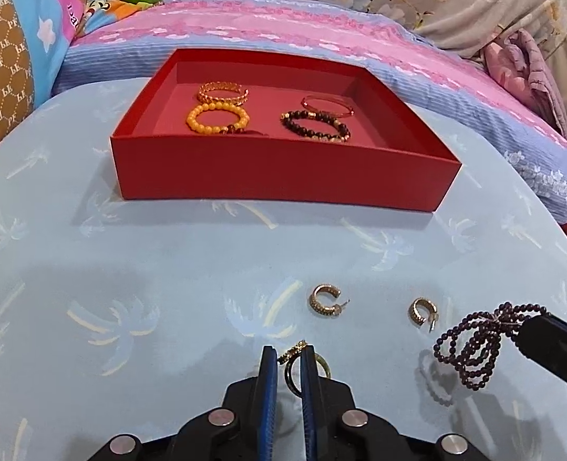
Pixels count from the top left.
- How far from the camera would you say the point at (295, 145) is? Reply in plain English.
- Approximately 190 millimetres.
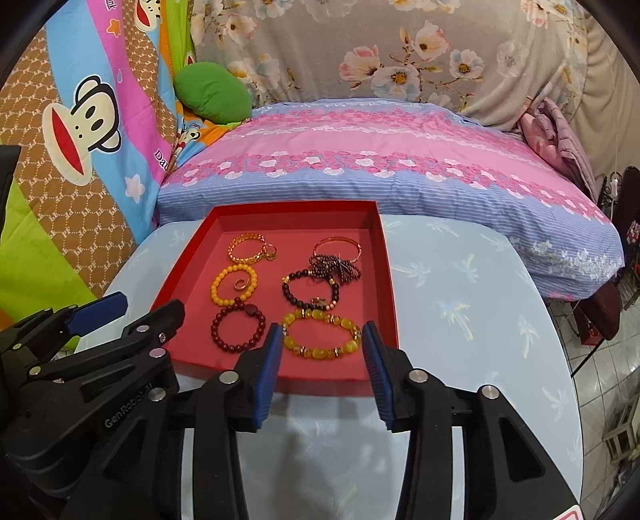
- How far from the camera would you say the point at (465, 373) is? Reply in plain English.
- Approximately 194 millimetres.
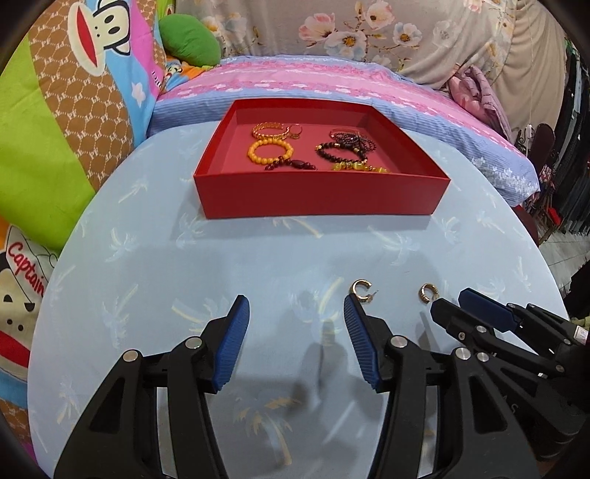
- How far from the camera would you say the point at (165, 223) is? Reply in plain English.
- Approximately 196 millimetres.
